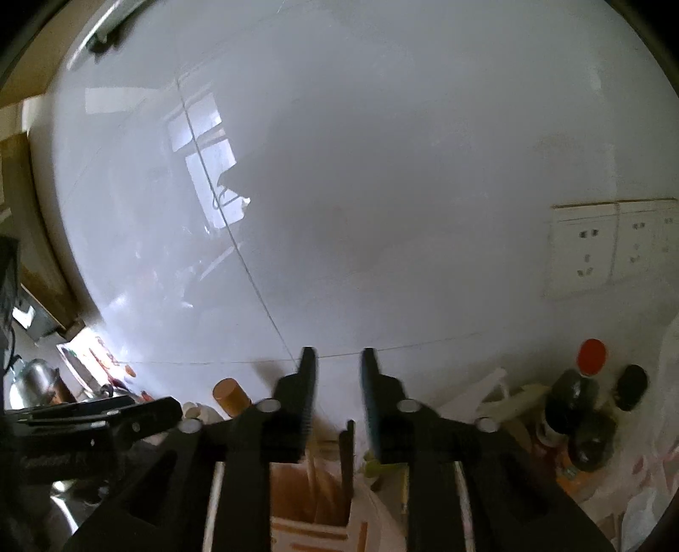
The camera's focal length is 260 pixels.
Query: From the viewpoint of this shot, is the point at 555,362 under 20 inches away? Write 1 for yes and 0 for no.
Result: 1
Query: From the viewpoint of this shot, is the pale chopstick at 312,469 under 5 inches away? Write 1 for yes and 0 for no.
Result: 0
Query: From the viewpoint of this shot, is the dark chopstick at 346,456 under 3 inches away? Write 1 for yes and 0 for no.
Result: 0
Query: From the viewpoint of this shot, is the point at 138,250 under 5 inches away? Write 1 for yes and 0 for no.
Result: 0
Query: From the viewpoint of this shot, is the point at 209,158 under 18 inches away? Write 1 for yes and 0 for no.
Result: 1
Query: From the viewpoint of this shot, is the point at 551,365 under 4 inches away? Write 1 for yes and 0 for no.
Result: 0
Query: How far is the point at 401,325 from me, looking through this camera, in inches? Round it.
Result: 9 inches
